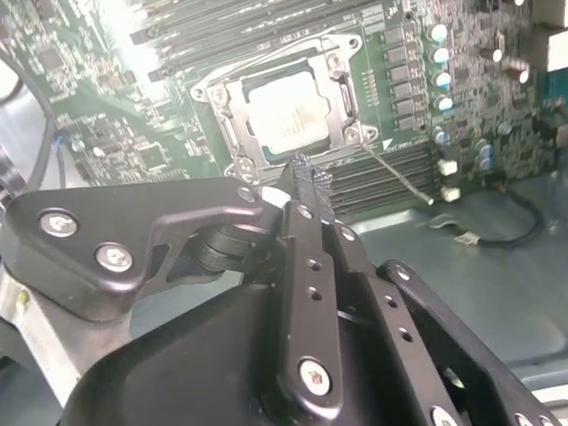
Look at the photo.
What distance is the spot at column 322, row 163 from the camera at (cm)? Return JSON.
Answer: {"answer_cm": 25.9}
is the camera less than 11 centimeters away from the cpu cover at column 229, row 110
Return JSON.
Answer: {"answer": false}
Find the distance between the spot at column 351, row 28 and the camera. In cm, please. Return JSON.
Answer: {"answer_cm": 21.6}
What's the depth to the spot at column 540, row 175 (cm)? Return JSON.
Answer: {"answer_cm": 26.6}
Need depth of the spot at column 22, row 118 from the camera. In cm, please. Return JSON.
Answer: {"answer_cm": 25.1}
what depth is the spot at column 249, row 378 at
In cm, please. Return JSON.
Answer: {"answer_cm": 6.5}
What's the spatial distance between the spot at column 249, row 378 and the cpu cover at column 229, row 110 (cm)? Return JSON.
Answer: {"answer_cm": 19.3}
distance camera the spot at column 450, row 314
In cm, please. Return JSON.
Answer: {"answer_cm": 10.8}
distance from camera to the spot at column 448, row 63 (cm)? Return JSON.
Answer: {"answer_cm": 22.7}
